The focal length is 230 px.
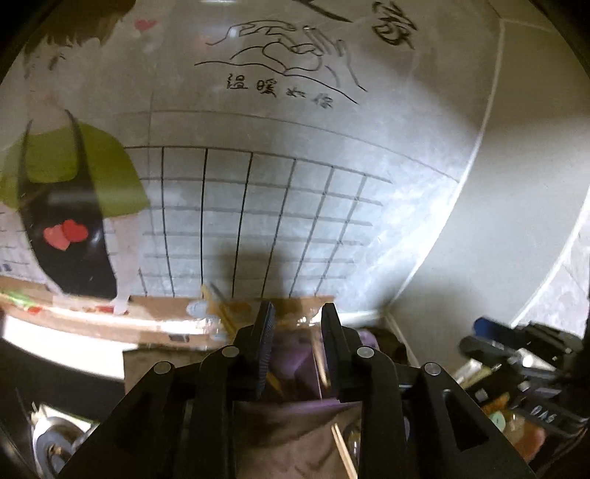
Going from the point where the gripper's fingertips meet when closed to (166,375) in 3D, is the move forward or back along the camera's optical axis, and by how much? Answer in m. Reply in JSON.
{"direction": "back", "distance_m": 0.070}

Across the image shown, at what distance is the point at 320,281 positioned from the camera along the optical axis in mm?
318

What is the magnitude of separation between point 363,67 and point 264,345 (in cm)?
22.9

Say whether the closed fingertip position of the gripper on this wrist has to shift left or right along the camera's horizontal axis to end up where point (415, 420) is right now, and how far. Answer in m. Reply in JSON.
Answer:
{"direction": "right", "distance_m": 0.042}

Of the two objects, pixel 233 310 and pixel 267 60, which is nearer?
pixel 267 60

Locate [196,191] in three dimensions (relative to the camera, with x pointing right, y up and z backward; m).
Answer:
(-0.093, 0.054, -0.192)

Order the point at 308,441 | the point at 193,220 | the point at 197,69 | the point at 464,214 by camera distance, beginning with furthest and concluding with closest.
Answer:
the point at 464,214 → the point at 308,441 → the point at 193,220 → the point at 197,69

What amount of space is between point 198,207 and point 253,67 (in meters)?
0.138

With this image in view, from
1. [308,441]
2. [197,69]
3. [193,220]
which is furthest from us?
[308,441]

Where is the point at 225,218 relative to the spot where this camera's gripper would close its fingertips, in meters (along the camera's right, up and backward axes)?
(-0.071, 0.065, -0.089)

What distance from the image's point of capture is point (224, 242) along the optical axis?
0.237 m

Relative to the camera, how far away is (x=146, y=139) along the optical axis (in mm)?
147

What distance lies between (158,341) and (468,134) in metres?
0.555

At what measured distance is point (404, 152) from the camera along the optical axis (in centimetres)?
22.1

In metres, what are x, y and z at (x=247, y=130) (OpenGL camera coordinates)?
(-0.041, 0.100, -0.172)

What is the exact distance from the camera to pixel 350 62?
14.8cm

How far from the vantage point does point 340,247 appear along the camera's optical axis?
0.286 m

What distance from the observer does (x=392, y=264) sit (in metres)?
0.342

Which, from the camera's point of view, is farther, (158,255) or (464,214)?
(464,214)

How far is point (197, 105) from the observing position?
14.5 centimetres

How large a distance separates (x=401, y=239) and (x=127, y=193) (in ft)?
1.146

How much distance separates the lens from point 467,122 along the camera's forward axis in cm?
20.6

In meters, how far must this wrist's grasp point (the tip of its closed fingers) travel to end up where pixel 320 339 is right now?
0.174

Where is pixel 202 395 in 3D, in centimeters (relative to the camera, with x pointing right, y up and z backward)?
(-2.8, -4.5, -5.4)

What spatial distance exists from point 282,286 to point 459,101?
13.74 inches

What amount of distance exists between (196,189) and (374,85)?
0.197 m

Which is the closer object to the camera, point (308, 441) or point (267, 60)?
point (267, 60)
